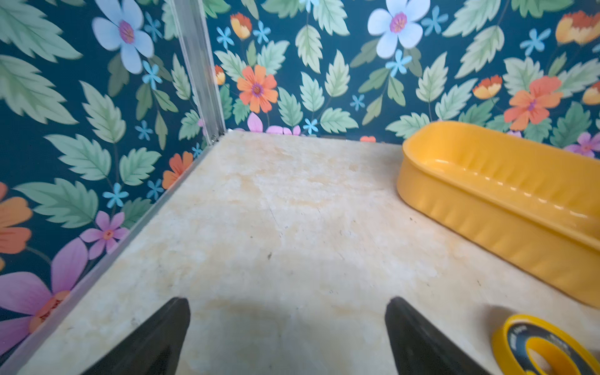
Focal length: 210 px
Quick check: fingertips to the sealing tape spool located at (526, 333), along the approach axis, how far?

Close to 0.035m.

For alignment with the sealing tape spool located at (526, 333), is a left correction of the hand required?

Nope.

